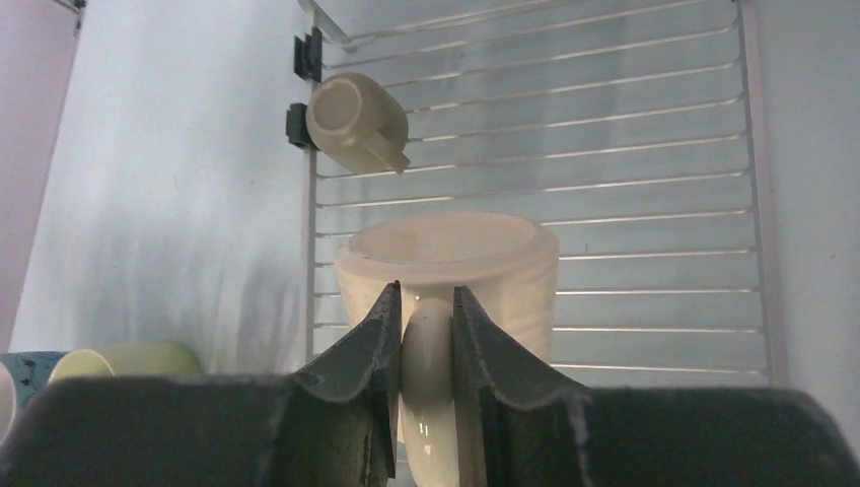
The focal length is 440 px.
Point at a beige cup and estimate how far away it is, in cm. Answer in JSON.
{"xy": [356, 116], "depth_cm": 29.1}
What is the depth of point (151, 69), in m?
0.493
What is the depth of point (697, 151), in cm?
31.5
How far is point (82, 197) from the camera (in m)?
0.508
